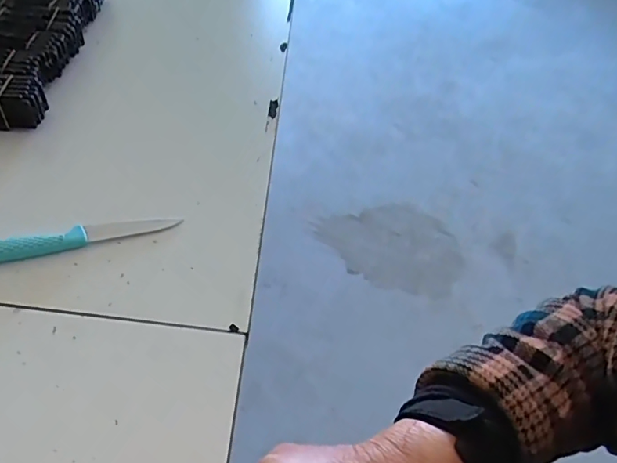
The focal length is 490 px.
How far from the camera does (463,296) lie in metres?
1.392

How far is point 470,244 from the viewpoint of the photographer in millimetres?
1577

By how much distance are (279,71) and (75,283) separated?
181.8cm

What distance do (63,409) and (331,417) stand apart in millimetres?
895

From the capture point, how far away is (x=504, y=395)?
30.2cm

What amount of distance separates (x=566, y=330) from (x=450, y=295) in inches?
42.05

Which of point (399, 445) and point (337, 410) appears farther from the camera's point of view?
point (337, 410)

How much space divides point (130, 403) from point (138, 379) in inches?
0.69

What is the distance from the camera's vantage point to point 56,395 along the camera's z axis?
1.069ft

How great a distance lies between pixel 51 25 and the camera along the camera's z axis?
578 mm

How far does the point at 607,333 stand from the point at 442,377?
11.5 centimetres

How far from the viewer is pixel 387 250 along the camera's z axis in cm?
150.9

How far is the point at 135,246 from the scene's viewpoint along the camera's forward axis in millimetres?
421

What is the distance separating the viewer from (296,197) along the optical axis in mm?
1582

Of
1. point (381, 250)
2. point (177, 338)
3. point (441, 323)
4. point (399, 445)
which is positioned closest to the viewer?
point (399, 445)

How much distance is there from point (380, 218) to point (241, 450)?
85.2 centimetres

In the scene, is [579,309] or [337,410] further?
[337,410]

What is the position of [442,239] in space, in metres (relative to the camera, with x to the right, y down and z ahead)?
(0.406, 0.025, 1.561)

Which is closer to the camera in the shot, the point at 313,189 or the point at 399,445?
the point at 399,445

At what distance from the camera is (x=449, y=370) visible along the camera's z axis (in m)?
0.327

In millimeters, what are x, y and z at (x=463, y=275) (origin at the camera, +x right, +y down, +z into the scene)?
(433, 125, 1444)

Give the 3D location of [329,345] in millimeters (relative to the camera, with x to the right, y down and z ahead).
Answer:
(49, 286, 1241)

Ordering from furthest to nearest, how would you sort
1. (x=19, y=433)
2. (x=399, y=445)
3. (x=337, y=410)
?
(x=337, y=410) → (x=19, y=433) → (x=399, y=445)
